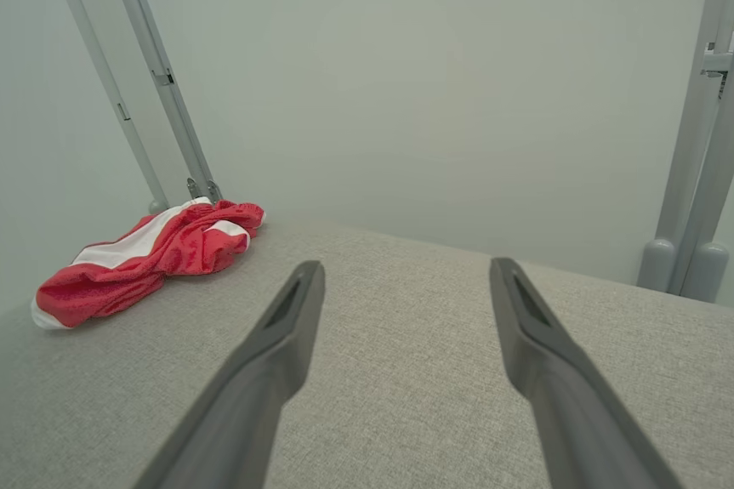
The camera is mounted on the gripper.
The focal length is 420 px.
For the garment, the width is 62 mm.
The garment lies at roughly 387 mm from the camera.
